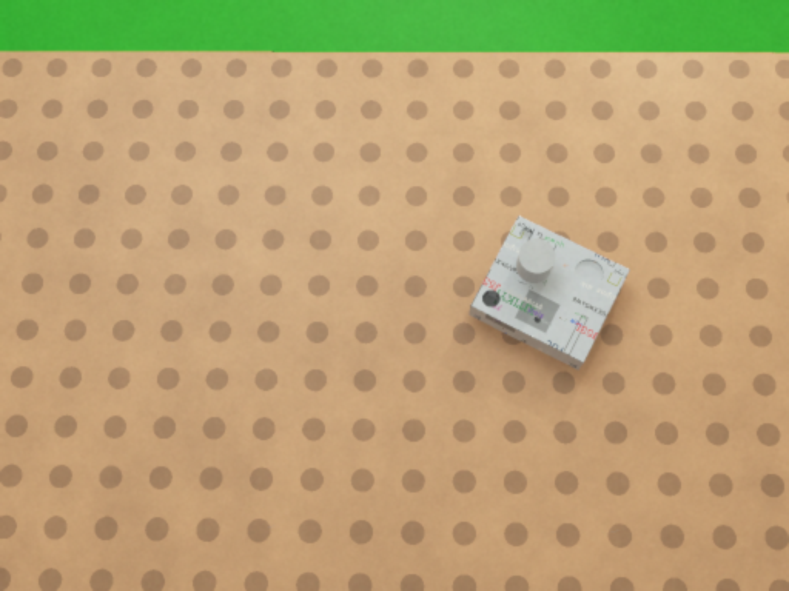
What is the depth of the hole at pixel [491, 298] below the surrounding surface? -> 2 centimetres
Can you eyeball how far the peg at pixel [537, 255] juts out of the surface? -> 3 centimetres
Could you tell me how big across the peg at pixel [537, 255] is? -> 3 centimetres
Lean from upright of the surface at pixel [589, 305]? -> 90°
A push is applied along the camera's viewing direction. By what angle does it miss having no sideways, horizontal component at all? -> 16°
